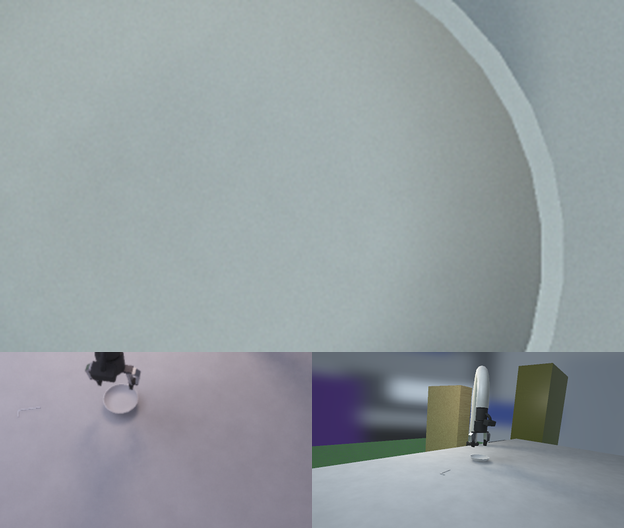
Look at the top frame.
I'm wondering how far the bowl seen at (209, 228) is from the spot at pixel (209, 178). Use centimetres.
approximately 0.8 centimetres

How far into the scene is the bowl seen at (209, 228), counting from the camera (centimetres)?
approximately 17.8 centimetres

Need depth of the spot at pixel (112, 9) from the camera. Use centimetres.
approximately 16.5 centimetres

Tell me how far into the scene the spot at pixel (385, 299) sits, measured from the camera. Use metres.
approximately 0.181 metres

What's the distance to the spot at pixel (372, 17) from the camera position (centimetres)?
approximately 16.4 centimetres

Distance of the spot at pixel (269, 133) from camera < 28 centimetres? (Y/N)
Y

